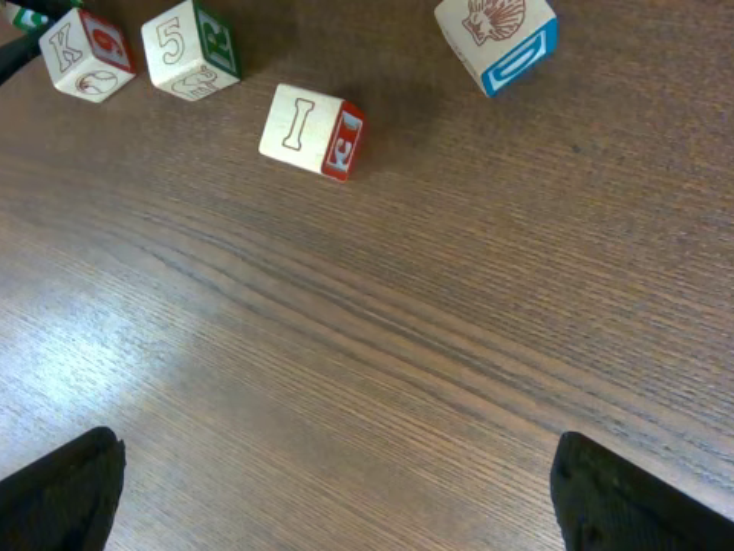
Of the surface at column 468, row 202 and the surface at column 178, row 323, the more remote from the camera is the surface at column 178, row 323.
The camera's distance to the surface at column 246, row 184 comes out to 24.5 cm.
The direct distance between the surface at column 568, row 450 and the surface at column 335, row 368 works out to 15.1 cm.
Of the surface at column 568, row 450 and the surface at column 335, row 368, the one sitting further away is the surface at column 335, row 368.
Judging by eye, the surface at column 279, row 328 is 24.2 cm from the camera.
The range from the camera to the surface at column 308, row 309 is 23.7 cm.
